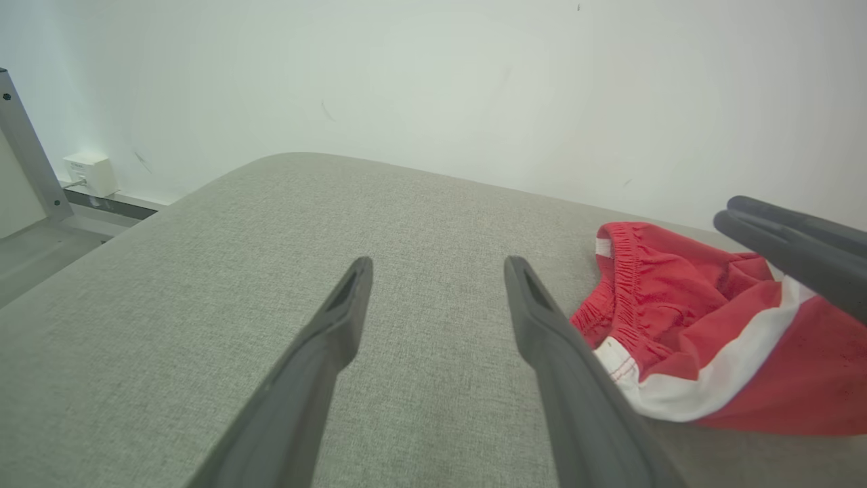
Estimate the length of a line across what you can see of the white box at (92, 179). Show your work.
True size ≈ 10.8 cm
Edge pixels: (84, 152), (97, 196)
Size in pixels = √((97 − 84)² + (196 − 152)²) = 46 px
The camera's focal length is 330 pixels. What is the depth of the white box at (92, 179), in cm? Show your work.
Distance = focal length × true size ÷ size in pixels = 330 × 10.8 ÷ 46 = 77.5 cm
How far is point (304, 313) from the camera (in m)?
0.228
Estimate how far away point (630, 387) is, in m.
0.169
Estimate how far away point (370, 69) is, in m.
0.574
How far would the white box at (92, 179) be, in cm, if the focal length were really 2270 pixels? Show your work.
Distance = focal length × true size ÷ size in pixels = 2270 × 10.8 ÷ 46 = 533.0 cm
